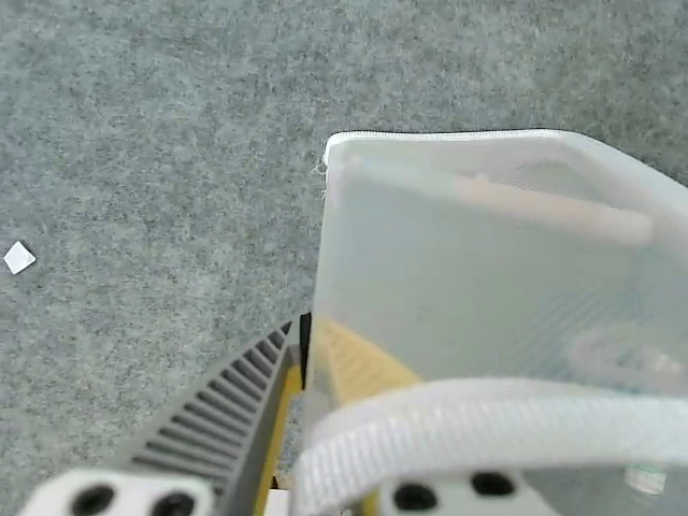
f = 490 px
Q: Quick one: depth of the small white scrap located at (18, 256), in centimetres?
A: Approx. 25.2cm
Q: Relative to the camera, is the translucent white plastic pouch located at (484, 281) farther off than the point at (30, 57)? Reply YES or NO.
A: NO
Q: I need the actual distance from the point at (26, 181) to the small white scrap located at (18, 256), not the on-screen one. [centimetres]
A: Approx. 3.9cm
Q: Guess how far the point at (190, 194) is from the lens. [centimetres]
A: Approx. 25.3cm
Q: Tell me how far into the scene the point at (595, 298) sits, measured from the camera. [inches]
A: Approx. 7.3in
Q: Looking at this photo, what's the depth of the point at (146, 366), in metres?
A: Approx. 0.261m
